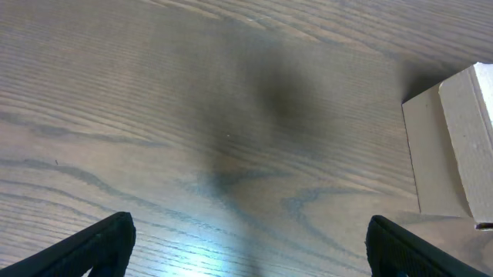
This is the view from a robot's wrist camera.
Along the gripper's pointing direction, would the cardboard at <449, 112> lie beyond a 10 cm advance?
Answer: yes
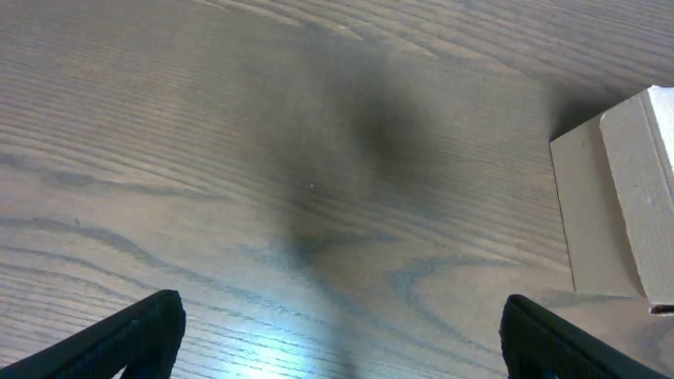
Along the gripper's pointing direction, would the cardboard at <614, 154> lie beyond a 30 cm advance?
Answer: no
